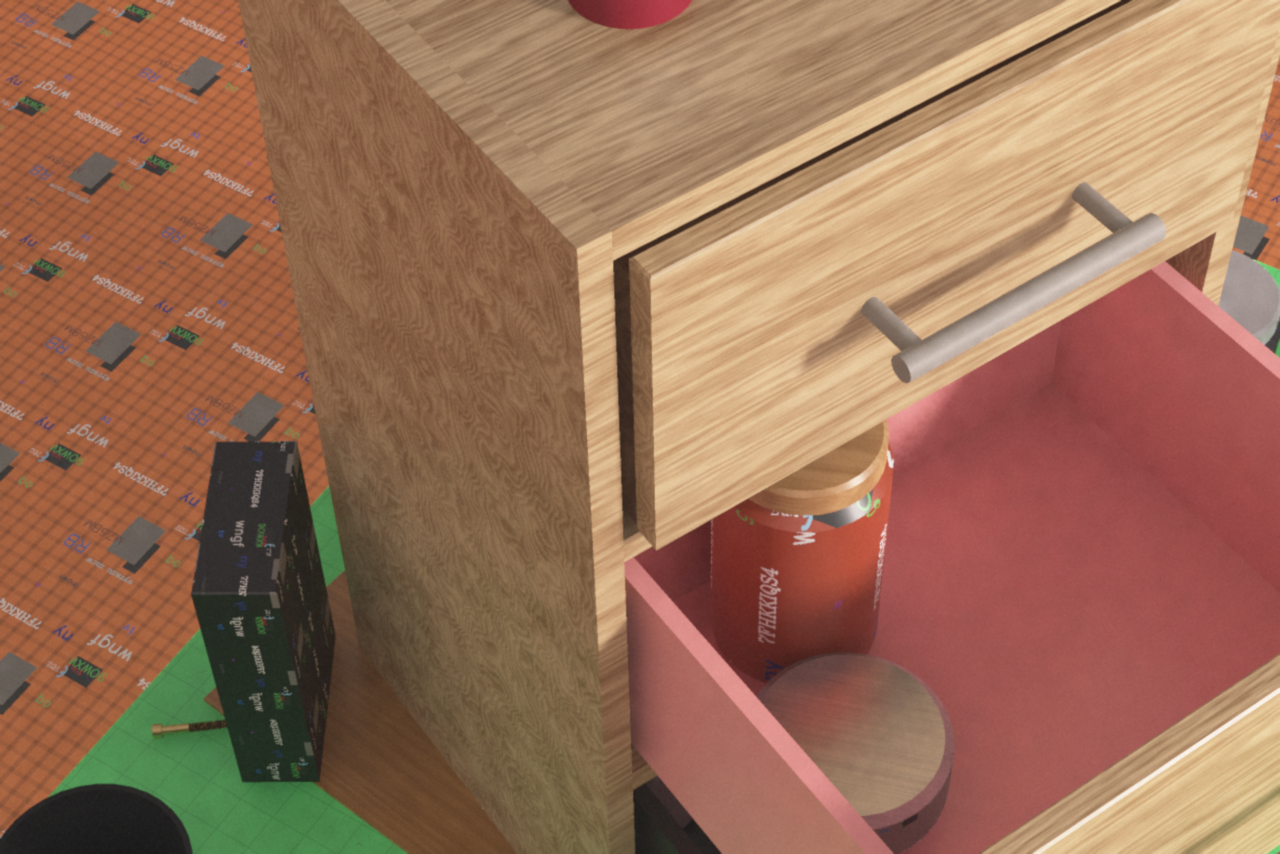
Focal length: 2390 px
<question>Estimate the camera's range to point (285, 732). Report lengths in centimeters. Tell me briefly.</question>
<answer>The estimated depth of point (285, 732) from the camera is 116.5 cm.</answer>
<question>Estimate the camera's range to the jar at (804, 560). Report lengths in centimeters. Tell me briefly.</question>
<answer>The estimated depth of the jar at (804, 560) from the camera is 94.5 cm.</answer>
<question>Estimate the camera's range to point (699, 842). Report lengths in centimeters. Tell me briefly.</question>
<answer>The estimated depth of point (699, 842) from the camera is 115.6 cm.</answer>
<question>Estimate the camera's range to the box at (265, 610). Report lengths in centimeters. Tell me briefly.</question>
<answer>The estimated depth of the box at (265, 610) from the camera is 108.7 cm.</answer>
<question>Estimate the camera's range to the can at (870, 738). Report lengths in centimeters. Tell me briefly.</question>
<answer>The estimated depth of the can at (870, 738) from the camera is 96.3 cm.</answer>
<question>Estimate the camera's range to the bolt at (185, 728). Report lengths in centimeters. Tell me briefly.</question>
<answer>The estimated depth of the bolt at (185, 728) from the camera is 121.9 cm.</answer>
